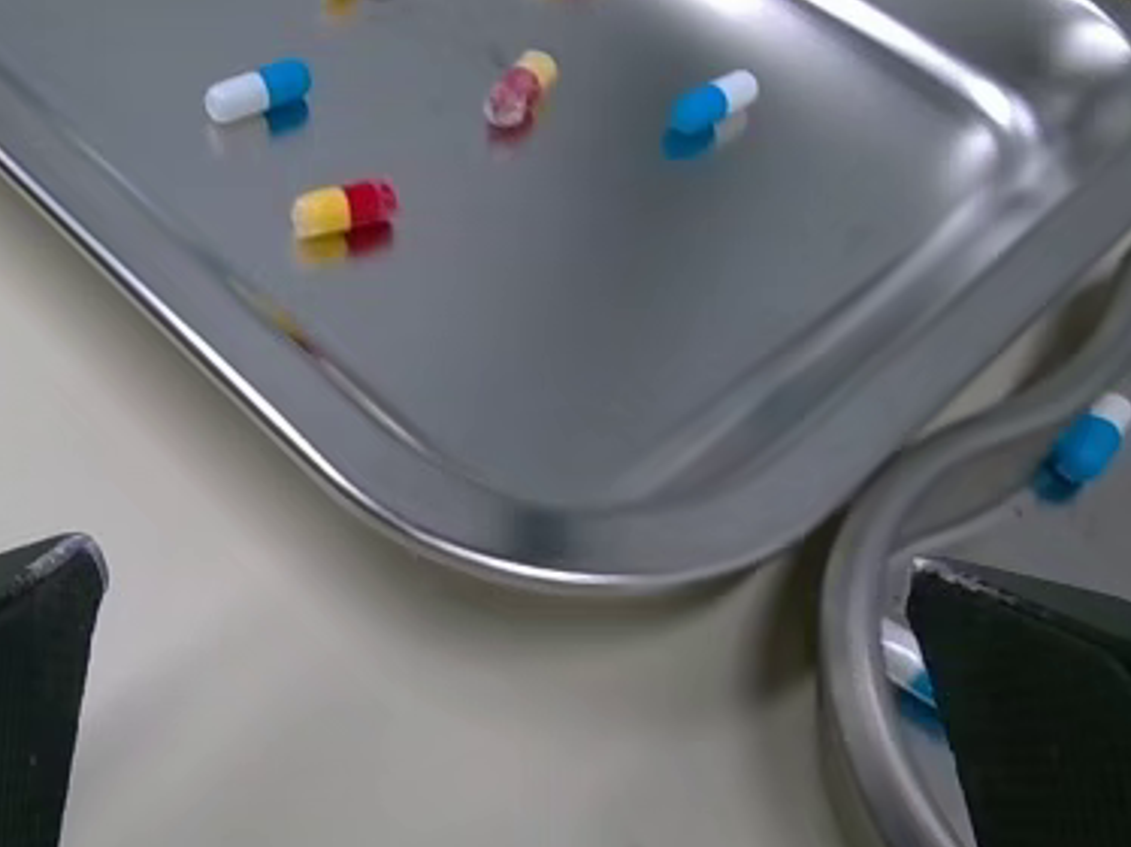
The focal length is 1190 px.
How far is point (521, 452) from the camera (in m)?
0.19
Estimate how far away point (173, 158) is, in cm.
22.0
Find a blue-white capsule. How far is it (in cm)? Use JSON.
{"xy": [279, 83], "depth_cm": 22.7}
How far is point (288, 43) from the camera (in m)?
0.24
